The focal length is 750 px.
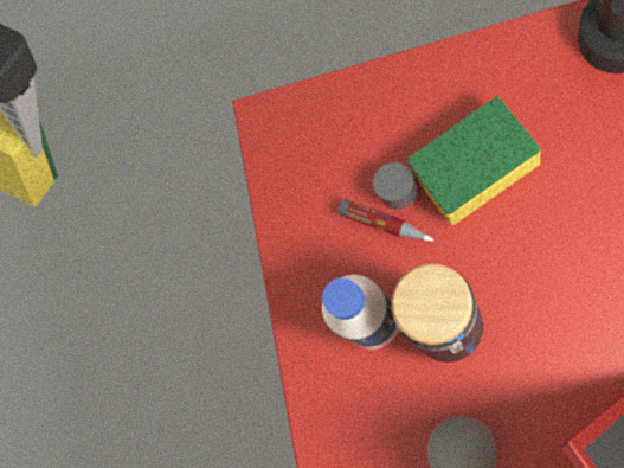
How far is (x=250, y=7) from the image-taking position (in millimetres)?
1785

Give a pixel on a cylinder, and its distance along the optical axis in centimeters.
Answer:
[396,186], 67.2 centimeters

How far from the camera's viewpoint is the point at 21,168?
656mm

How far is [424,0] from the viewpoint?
5.471 ft

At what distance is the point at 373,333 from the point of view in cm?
60.2

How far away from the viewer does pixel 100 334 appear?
5.471 feet

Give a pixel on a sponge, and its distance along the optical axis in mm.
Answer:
(475, 160), 646 mm

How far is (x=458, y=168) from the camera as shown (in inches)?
25.52

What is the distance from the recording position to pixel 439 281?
0.536 meters

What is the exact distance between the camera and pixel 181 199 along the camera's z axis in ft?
5.578
